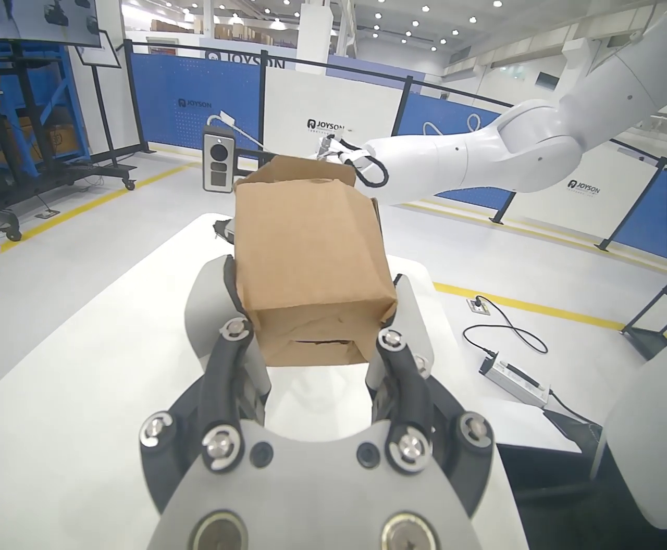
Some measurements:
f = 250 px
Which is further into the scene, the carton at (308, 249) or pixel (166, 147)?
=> pixel (166, 147)
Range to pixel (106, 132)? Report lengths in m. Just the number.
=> 2.26
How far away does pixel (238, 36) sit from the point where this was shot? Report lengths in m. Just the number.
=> 3.57
